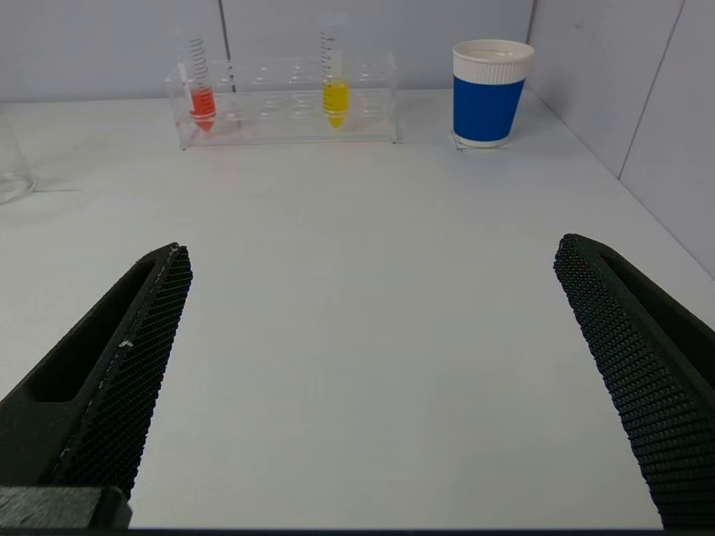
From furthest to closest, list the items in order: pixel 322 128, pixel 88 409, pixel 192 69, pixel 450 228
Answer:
1. pixel 322 128
2. pixel 192 69
3. pixel 450 228
4. pixel 88 409

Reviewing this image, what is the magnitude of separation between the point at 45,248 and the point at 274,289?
199 millimetres

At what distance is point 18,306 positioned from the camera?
320 mm

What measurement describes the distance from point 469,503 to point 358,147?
1.262 feet

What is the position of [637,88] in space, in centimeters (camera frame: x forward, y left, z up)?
(42.6, -24.0, 15.3)

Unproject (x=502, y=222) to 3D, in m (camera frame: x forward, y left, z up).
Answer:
(0.398, -0.117, 0.036)

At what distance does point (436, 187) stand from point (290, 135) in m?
0.19

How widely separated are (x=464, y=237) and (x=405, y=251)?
0.05m

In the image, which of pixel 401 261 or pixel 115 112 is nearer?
pixel 401 261

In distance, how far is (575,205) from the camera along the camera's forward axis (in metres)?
0.42

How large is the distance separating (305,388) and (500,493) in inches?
4.33

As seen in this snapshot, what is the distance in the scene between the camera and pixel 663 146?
39.4cm

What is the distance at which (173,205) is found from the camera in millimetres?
424

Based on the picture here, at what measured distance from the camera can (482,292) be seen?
33.0 cm

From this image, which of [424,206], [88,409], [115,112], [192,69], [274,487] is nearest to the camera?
[88,409]

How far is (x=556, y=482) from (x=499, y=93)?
1.198ft

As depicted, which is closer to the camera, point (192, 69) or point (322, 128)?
point (192, 69)

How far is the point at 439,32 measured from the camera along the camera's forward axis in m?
0.64

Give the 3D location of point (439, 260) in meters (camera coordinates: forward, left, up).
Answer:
(0.358, -0.060, 0.005)

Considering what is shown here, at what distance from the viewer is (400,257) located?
0.36 meters

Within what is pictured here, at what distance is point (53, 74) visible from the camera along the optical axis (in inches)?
25.39

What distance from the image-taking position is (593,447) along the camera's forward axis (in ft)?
0.78

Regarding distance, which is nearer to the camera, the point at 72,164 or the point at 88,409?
the point at 88,409
